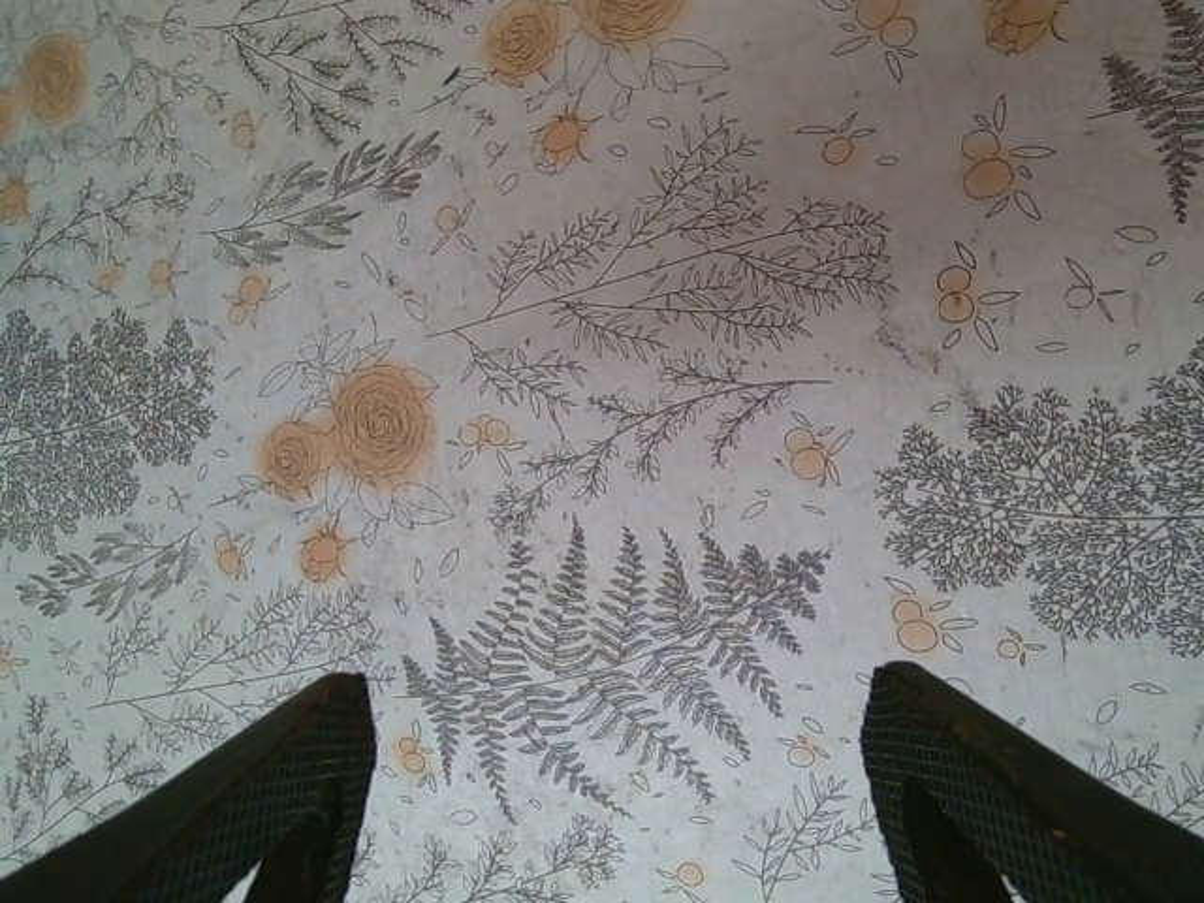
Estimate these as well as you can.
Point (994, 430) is 0.00 metres above the work surface.
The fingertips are 0.14 metres off the work surface.
